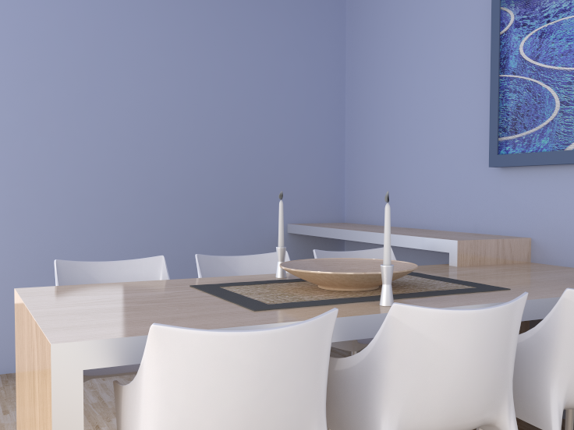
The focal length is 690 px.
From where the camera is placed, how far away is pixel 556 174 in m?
3.22

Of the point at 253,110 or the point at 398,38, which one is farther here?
the point at 253,110

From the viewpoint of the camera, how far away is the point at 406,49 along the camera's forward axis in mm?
4295

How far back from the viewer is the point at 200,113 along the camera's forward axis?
452 centimetres

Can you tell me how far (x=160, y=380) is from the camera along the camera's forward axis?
144cm

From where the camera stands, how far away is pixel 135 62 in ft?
14.2

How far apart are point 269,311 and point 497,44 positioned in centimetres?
218

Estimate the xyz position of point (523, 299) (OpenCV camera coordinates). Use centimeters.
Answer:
(64, 23, 183)

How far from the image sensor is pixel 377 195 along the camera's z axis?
461 cm

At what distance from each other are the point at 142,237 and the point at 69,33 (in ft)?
4.24

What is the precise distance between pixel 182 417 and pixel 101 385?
8.34ft

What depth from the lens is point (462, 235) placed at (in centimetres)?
353

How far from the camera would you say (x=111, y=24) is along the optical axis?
14.0 feet

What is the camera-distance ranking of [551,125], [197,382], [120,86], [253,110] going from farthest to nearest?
1. [253,110]
2. [120,86]
3. [551,125]
4. [197,382]

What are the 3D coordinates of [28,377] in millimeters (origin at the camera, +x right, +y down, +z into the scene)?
(-758, 478, 2055)

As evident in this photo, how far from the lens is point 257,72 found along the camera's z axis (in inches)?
184

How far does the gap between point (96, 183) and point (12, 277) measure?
729 millimetres

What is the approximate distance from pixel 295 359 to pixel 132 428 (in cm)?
40

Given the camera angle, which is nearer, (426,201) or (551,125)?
(551,125)

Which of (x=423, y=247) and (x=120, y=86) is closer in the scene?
(x=423, y=247)

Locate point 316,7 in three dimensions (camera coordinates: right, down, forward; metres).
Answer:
(0.21, -1.45, 4.86)

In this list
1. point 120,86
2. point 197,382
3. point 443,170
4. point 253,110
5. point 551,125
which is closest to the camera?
point 197,382

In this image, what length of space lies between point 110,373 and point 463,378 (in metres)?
1.35
